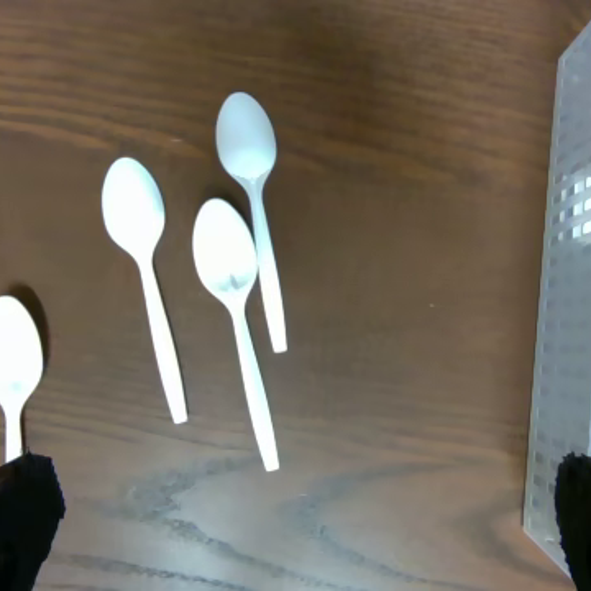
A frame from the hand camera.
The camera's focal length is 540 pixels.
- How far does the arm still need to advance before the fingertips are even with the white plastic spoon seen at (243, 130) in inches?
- around 10.9 inches
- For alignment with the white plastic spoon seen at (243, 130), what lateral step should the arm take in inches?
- 1.4 inches left
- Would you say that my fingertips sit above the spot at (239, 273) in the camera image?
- no
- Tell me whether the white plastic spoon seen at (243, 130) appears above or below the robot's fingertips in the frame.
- above
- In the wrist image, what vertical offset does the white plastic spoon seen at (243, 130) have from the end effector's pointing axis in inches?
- 0.7 inches up
